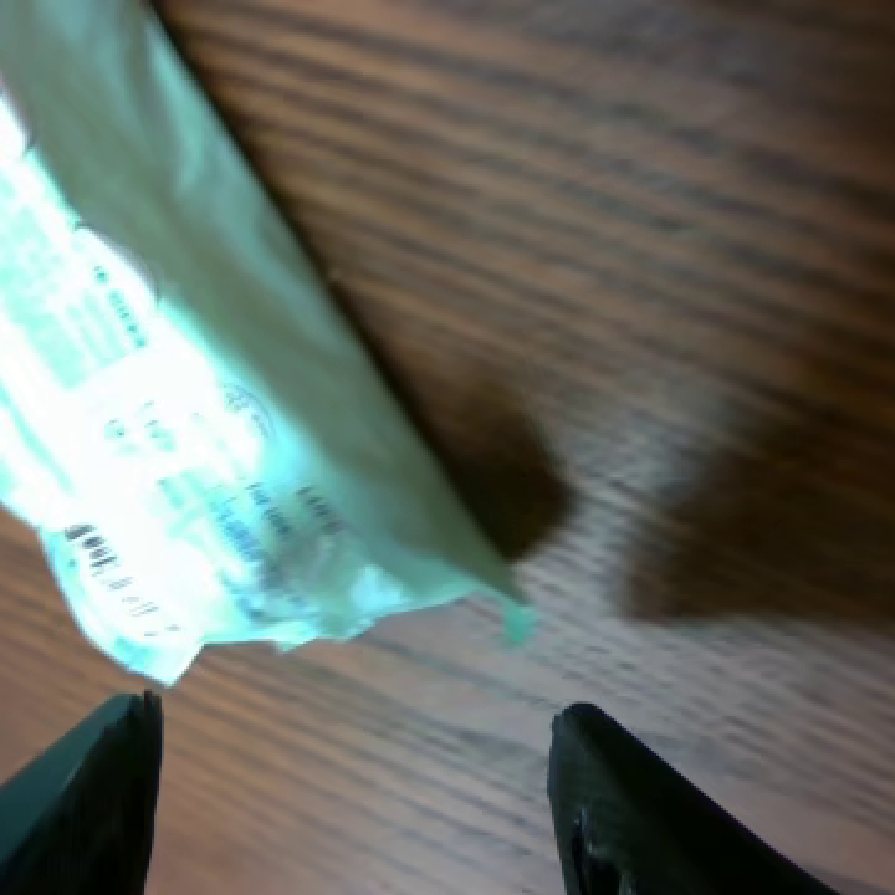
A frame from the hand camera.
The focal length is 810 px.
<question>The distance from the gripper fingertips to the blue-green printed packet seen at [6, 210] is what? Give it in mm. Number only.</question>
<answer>71</answer>
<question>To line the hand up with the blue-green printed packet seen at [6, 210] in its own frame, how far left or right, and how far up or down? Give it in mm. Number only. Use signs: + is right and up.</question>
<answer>-38, 58</answer>
